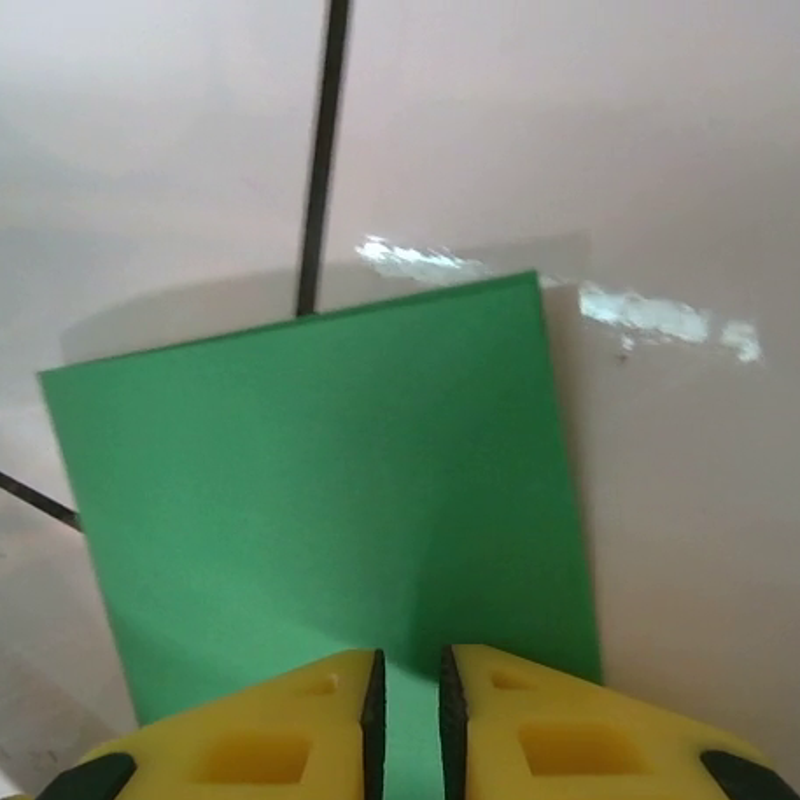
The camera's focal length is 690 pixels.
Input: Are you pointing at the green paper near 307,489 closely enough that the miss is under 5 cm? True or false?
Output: True
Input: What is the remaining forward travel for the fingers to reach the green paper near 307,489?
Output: 1.8 cm
